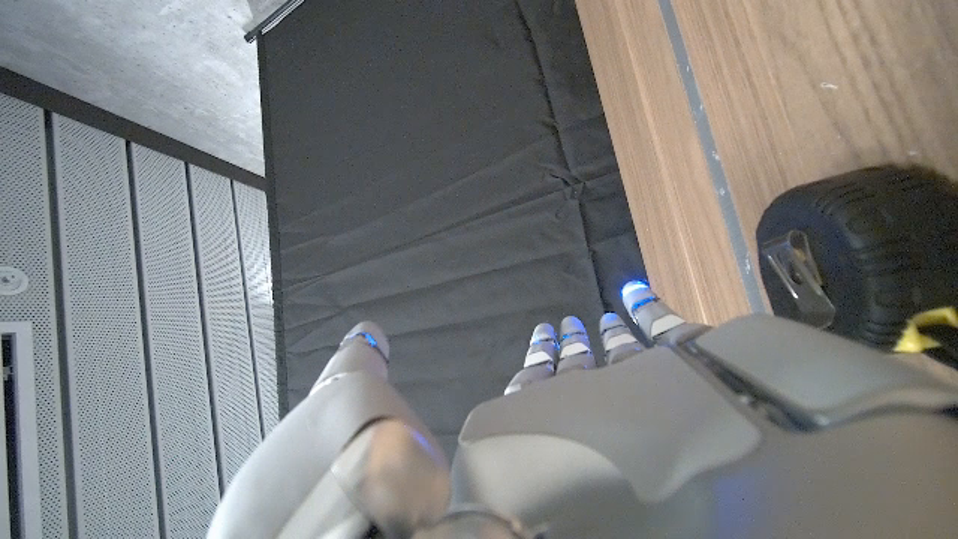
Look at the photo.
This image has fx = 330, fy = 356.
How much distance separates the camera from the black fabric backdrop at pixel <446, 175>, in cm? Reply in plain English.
Looking through the camera, the black fabric backdrop at pixel <446, 175> is about 71.7 cm away.
